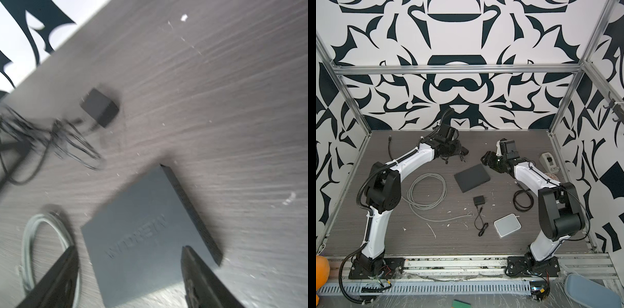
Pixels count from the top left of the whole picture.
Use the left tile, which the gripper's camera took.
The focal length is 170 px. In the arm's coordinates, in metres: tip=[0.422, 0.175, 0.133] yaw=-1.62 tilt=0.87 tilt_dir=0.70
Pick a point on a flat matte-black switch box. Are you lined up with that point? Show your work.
Flat matte-black switch box: pixel (147, 231)
Spot straight below the gripper: (188, 221)
Error right in the picture ≈ -0.046 m
Error up in the picture ≈ -0.017 m
Picture right, in the arm's axes = (cos(yaw), sin(yaw)) = (cos(-1.62), sin(-1.62)) = (-0.049, -0.999)
Picture up, in the arm's axes = (-sin(yaw), cos(yaw)) = (0.999, -0.049)
Move = error right * picture right + error up * picture up = -0.046 * (-0.049, -0.999) + (-0.017) * (0.999, -0.049) = (-0.015, 0.047) m
Goal = tip + move = (0.422, 0.175) + (-0.015, 0.047) = (0.407, 0.222) m
Length of the move = sqrt((-0.015)^2 + 0.047^2) = 0.049 m
Lined up (within 0.02 m)? 0.049 >= 0.02, so no
